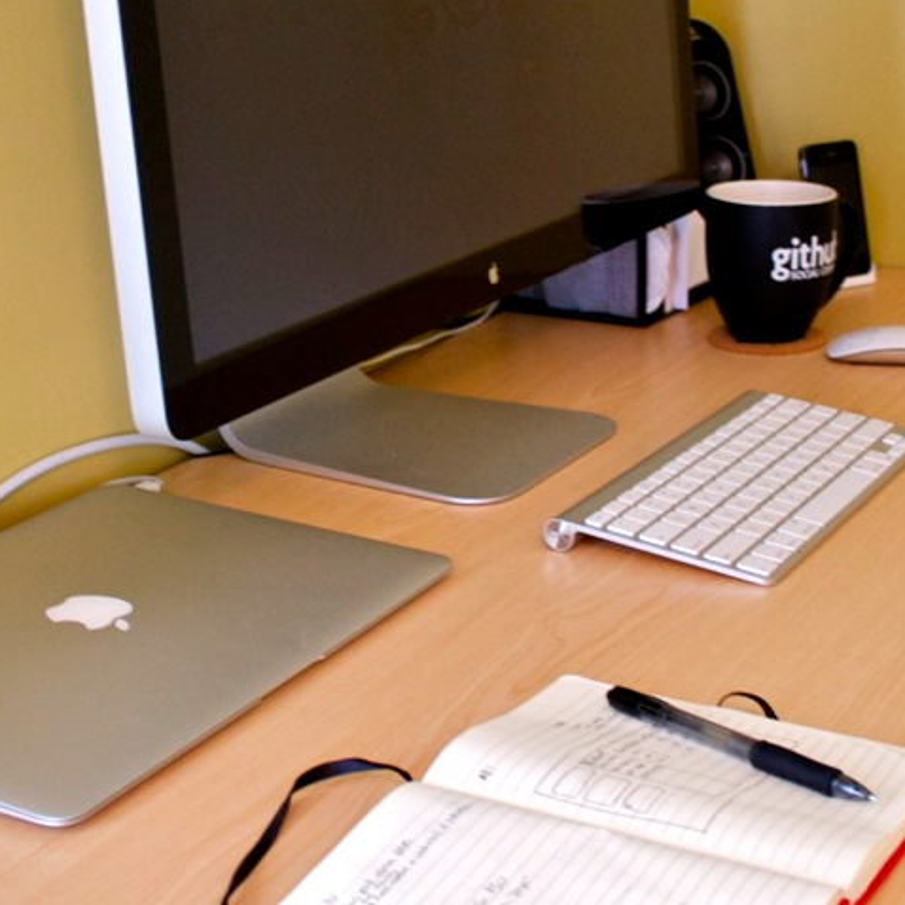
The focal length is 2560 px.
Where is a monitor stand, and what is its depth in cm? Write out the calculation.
Position in the image: (417, 438)
Opposite edges: (226, 428), (604, 438)
Size in the image = sqrt((604 - 226)^2 + (438 - 428)^2) = 378 px
Physical size ≈ 19.8 cm
Depth = focal length * physical size / size in the image = 2560 * 19.8 / 378 = 134.1 cm
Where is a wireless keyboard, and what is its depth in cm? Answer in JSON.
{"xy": [743, 485], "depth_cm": 125.9}
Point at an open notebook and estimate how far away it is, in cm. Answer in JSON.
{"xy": [593, 892], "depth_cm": 92.8}
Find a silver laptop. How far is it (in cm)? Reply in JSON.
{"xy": [74, 652], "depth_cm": 108.8}
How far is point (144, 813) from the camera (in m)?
0.993
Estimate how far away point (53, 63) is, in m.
1.262
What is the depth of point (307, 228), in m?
1.204
